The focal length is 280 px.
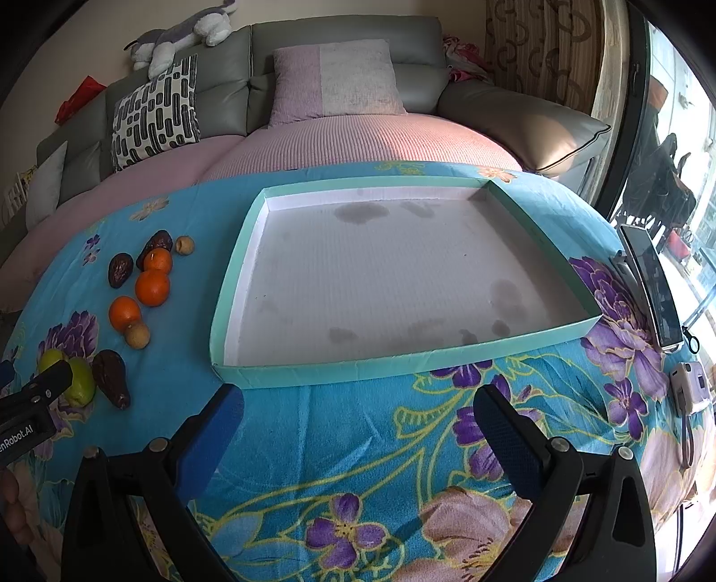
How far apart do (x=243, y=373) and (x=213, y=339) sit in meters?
0.033

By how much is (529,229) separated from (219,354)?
312 mm

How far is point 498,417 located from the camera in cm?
8.0

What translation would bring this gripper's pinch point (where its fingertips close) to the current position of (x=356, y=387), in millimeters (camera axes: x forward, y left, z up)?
(39, 1, -13)

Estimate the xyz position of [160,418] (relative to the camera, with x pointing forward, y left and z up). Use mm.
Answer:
(147, 139, -78)

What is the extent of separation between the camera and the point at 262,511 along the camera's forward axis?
11.4 cm

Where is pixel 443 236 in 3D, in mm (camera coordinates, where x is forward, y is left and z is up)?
(265, -89, 73)

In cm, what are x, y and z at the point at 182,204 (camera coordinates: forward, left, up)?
(35.0, 27.6, 16.4)

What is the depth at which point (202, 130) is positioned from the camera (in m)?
0.723

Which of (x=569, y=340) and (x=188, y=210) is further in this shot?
(x=188, y=210)

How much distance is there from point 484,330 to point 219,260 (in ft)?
0.842

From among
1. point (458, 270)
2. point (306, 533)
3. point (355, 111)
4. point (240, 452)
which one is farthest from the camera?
point (355, 111)

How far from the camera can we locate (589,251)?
0.252 metres

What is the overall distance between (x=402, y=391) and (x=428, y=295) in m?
0.085

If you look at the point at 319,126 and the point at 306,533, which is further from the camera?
the point at 319,126

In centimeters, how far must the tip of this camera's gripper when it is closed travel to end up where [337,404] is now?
4.1

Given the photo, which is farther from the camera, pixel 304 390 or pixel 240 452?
pixel 304 390

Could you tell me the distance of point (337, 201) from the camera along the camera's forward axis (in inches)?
12.27

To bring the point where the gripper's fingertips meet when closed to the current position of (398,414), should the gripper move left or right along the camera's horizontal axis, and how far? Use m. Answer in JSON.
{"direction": "right", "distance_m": 0.024}

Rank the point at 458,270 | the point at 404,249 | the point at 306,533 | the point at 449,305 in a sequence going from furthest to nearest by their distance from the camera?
the point at 404,249 → the point at 458,270 → the point at 449,305 → the point at 306,533

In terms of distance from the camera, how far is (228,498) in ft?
0.384

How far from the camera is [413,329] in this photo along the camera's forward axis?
19.4 cm

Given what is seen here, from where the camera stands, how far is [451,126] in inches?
22.58

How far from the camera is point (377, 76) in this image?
0.608 m

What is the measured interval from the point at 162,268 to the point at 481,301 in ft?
1.030

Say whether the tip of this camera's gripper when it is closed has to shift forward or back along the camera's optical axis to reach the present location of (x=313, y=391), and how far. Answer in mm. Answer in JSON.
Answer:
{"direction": "forward", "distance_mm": 38}
